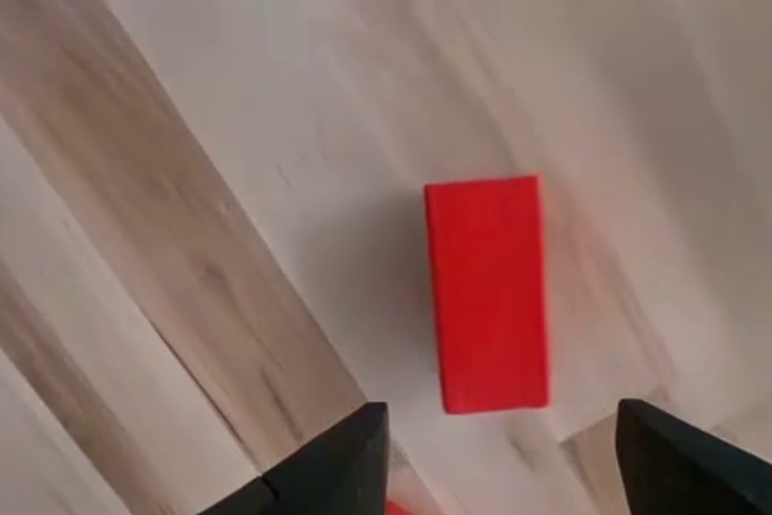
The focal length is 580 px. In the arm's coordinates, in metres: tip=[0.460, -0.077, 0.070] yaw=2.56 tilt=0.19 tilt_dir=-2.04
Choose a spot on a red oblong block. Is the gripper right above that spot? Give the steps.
Red oblong block: at (485, 293)
Where the gripper would land: (500, 369)
Gap right in the image ≈ -0.004 m
Gap up in the image ≈ 0.020 m
Image right, in the arm's axes = (cos(yaw), sin(yaw)) = (cos(2.56), sin(2.56)) = (-0.836, 0.549)
Image up, in the arm's axes = (-sin(yaw), cos(yaw)) = (-0.549, -0.836)
Move = gap right × image right + gap up × image up = -0.004 × (-0.836, 0.549) + 0.020 × (-0.549, -0.836) = (-0.008, -0.019) m
New position = tip + move = (0.460, -0.077) + (-0.008, -0.019) = (0.452, -0.096) m
Distance to move = √((-0.008)² + (-0.019)²) = 0.021 m
Lined up (within 0.02 m)? 0.021 ≥ 0.02, so no
